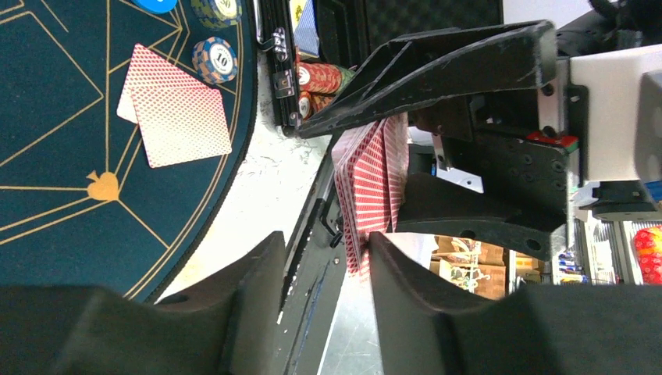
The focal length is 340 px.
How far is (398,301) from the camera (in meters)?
0.075

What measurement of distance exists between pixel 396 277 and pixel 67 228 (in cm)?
23.2

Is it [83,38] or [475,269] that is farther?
[475,269]

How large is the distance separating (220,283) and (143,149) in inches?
8.90

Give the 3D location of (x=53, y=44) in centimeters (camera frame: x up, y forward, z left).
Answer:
(9.5, 21.6, 18.1)

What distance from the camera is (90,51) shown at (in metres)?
0.235

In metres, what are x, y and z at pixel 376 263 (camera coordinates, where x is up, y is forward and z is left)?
(-0.025, 0.114, -0.015)

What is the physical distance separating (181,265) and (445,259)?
139.35 inches

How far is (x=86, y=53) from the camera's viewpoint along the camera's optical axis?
232mm

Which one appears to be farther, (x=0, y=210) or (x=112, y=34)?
(x=112, y=34)

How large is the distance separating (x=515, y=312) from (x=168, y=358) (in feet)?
0.144

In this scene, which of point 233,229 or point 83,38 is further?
point 233,229

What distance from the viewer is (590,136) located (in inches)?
5.72

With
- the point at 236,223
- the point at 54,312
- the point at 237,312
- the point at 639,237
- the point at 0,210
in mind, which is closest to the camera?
the point at 54,312

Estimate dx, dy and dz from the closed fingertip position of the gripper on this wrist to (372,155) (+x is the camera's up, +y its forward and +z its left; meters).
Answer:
(0.035, 0.009, -0.021)

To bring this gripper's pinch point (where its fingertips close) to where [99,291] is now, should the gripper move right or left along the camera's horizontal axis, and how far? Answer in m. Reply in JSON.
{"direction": "left", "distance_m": 0.021}

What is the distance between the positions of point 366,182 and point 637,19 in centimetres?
15.1

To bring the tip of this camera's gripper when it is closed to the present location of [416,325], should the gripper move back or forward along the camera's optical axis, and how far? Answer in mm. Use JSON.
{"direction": "back", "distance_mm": 87}

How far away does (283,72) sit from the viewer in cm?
37.6

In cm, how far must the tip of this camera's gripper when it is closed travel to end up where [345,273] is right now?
40.7

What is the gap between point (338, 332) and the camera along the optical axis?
1.707 ft

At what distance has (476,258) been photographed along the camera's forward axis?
3534mm

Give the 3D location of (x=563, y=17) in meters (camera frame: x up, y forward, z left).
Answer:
(0.271, 0.519, -0.360)

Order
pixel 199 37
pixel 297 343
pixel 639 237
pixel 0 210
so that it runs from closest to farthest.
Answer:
pixel 0 210 < pixel 199 37 < pixel 297 343 < pixel 639 237

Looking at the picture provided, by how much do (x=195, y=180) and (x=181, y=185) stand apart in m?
0.015

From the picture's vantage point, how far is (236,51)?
0.352m

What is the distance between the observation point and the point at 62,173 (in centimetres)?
21.8
